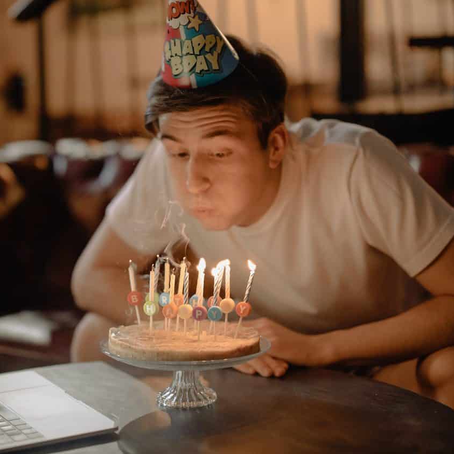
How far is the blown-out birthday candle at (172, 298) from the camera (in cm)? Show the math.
Opposite edges: (171, 274), (170, 322)
Actual span ≈ 7.9 cm
Apparent span = √((171 - 170)² + (322 - 274)²) = 48 px
Focal length ≈ 810 px
Depth = focal length · actual span / apparent span = 810 · 7.9 / 48 = 133.3 cm
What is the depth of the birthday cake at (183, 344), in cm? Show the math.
Opposite edges: (107, 343), (260, 340)
Actual span ≈ 23.2 cm
Apparent span = √((260 - 107)² + (343 - 340)²) = 153 px
Depth = focal length · actual span / apparent span = 810 · 23.2 / 153 = 122.8 cm
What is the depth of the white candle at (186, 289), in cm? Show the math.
Opposite edges: (187, 271), (185, 302)
Actual span ≈ 5.2 cm
Apparent span = √((187 - 185)² + (302 - 271)²) = 31 px
Depth = focal length · actual span / apparent span = 810 · 5.2 / 31 = 135.9 cm
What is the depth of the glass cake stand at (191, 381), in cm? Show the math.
Opposite edges: (102, 350), (269, 347)
Actual span ≈ 25.5 cm
Apparent span = √((269 - 102)² + (350 - 347)²) = 167 px
Depth = focal length · actual span / apparent span = 810 · 25.5 / 167 = 123.7 cm
